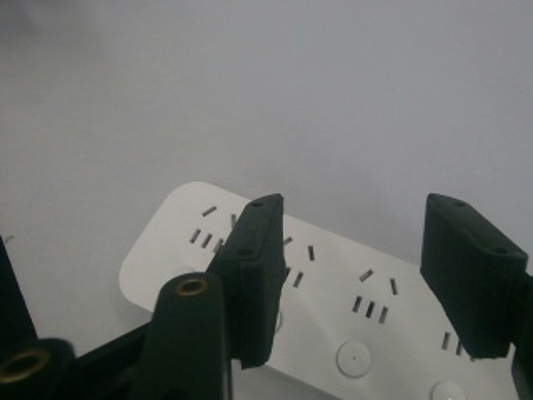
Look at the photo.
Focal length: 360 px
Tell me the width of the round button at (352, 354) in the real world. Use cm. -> 1.4 centimeters
